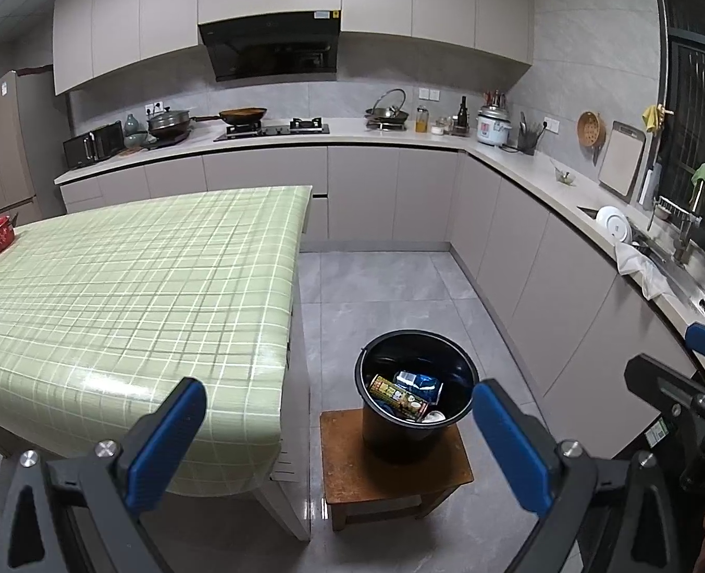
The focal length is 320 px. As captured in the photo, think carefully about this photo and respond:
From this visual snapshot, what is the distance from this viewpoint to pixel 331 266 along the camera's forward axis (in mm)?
2073

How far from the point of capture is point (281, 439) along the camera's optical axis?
0.293m

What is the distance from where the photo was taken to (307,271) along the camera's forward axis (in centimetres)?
201.5

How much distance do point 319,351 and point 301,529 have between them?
35.13 inches

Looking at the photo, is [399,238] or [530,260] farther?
[399,238]

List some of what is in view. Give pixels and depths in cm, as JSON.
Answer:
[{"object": "green checked cloth", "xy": [121, 294], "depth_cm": 42.0}, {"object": "low wooden stool", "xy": [392, 477], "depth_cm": 62.9}, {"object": "black trash bucket", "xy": [417, 399], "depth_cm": 63.2}]

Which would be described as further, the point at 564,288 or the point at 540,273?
the point at 540,273

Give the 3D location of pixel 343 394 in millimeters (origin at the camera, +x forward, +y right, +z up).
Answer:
(1296, -35, -459)

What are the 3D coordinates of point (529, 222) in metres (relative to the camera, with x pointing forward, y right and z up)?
(1.259, 0.800, 0.288)

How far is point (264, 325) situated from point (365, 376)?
29.7 centimetres

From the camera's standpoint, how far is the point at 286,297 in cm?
44.3

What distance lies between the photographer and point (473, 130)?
212.4cm

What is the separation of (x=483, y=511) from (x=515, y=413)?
3.862ft

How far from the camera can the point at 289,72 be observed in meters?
1.841

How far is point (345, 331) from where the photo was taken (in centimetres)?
159.8

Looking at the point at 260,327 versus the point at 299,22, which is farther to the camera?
the point at 299,22

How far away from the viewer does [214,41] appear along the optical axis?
1.456 m

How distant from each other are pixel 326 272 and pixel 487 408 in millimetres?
1929
